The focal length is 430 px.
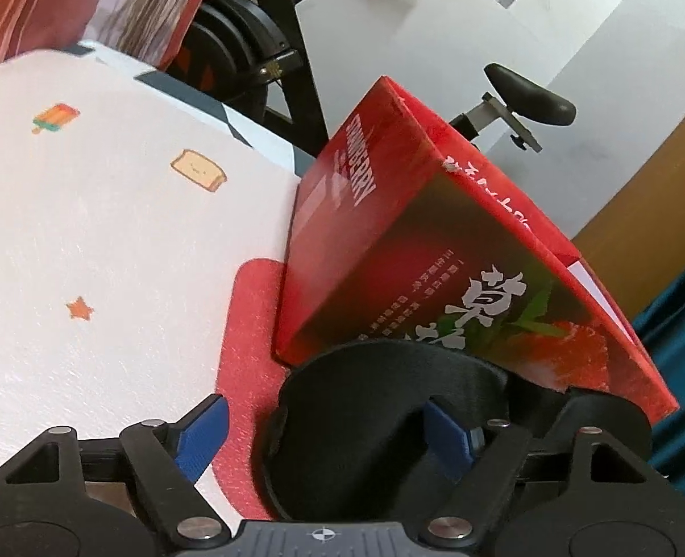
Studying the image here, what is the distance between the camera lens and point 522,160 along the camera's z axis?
1.11 m

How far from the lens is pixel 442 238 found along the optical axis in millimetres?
172

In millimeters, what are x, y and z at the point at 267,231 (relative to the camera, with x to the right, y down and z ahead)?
(-53, -34, 300)

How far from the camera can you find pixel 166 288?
201mm

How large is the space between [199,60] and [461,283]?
33.02 inches

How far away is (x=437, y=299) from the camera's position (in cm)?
19.1

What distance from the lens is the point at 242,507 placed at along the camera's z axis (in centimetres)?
14.5

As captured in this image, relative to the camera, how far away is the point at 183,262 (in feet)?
0.73

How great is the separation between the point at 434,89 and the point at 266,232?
1.05m

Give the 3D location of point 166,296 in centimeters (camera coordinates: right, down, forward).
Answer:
(-8.6, 0.8, 19.6)

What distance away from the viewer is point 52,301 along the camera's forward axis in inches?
5.89

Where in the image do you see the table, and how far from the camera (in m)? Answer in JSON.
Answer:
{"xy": [49, 260], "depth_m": 0.161}

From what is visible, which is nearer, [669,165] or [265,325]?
[265,325]

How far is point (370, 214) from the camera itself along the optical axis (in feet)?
0.64

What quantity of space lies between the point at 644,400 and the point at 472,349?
17.0 centimetres

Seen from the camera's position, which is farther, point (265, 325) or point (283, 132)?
point (283, 132)

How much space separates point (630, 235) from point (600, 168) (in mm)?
186

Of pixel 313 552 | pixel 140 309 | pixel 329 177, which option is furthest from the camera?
pixel 329 177
